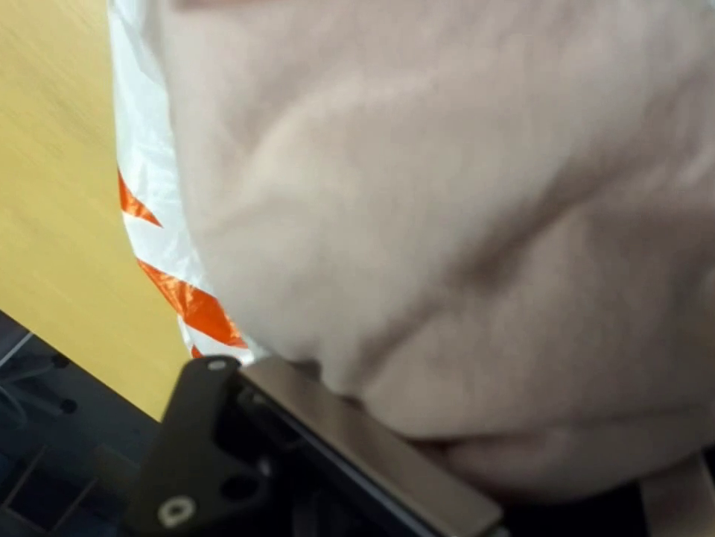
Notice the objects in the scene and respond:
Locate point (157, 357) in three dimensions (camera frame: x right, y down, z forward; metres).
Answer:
(-0.186, 0.083, 0.502)

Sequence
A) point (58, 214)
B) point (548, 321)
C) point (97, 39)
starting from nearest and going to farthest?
point (548, 321)
point (97, 39)
point (58, 214)

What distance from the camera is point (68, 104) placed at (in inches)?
13.79

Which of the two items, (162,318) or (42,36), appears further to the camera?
(162,318)

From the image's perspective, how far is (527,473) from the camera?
3.45 inches

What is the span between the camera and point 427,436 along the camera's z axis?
0.091m

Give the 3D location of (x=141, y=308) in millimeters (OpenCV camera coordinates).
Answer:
(-185, 34, 464)

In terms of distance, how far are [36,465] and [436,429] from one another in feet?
10.626

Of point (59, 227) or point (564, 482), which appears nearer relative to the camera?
point (564, 482)

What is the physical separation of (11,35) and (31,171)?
10.2 cm

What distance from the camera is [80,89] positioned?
340 mm

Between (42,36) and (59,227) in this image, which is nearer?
(42,36)

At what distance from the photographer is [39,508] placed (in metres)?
2.710

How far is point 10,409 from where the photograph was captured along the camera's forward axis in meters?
2.479

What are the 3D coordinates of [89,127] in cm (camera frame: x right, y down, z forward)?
(-17.7, -9.3, 35.8)

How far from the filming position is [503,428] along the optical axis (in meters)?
0.087

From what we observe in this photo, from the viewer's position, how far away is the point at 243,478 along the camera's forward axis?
0.085 m

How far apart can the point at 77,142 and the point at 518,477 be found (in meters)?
0.375

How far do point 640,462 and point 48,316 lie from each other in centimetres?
53.4

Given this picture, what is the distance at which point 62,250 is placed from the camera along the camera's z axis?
1.447ft

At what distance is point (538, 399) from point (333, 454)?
0.110 feet

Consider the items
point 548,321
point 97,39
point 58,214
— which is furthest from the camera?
point 58,214

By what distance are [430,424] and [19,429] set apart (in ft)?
10.067
